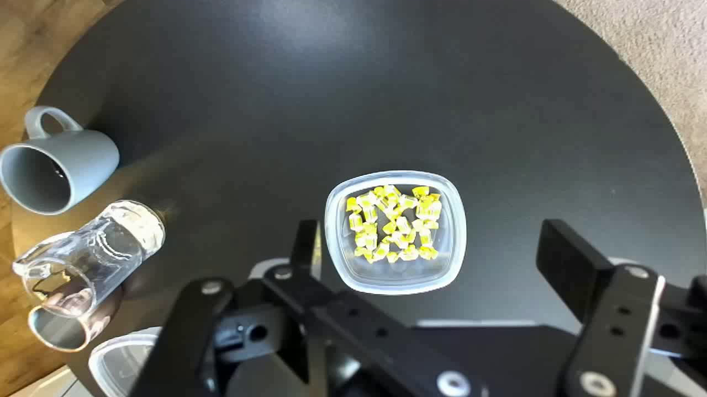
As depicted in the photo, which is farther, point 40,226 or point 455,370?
point 40,226

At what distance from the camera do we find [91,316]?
585 mm

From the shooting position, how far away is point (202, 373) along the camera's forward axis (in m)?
0.08

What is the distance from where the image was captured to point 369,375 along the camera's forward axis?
80 mm

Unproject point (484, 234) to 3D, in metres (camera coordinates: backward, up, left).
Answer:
(-0.557, -0.047, -0.177)

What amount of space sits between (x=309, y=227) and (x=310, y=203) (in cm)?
41.8

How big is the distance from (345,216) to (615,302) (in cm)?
47.0

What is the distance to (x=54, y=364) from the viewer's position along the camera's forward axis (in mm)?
1717

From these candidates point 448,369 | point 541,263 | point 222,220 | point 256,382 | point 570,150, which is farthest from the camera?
point 256,382

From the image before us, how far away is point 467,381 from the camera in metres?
0.07

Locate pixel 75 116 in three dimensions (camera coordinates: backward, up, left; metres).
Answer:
(-0.548, 0.112, 0.377)

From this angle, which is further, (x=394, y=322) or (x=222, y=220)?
(x=222, y=220)

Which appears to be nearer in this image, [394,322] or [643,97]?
[394,322]

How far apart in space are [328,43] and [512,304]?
17.52 inches

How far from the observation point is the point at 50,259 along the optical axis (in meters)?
0.48

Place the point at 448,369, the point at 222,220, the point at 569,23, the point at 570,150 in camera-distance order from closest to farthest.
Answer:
the point at 448,369
the point at 569,23
the point at 570,150
the point at 222,220

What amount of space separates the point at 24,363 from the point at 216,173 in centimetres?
184.7

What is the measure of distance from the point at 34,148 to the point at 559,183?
2.018ft

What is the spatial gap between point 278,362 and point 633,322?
26.43 inches

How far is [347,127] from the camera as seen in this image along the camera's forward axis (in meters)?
0.52

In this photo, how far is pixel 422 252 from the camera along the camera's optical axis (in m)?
0.57

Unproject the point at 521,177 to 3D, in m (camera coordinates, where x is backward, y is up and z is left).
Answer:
(-0.519, 0.028, -0.213)

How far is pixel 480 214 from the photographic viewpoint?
0.55m
